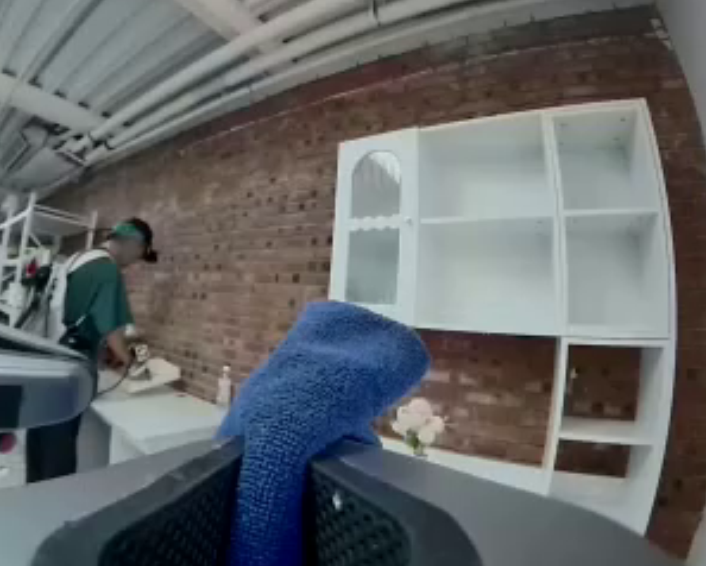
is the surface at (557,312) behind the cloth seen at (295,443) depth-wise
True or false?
True.
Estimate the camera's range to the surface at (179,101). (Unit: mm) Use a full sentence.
The camera sees the surface at (179,101) at a depth of 1879 mm.
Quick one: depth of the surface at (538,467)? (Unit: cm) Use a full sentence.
The surface at (538,467) has a depth from the camera of 114.1 cm.
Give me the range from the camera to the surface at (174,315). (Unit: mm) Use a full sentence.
The distance between the lens and the surface at (174,315) is 2043 mm.
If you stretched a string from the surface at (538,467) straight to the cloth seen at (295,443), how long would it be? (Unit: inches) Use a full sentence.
The Euclidean distance from the surface at (538,467) to the cloth seen at (295,443) measures 53.7 in.
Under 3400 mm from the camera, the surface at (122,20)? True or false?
True.
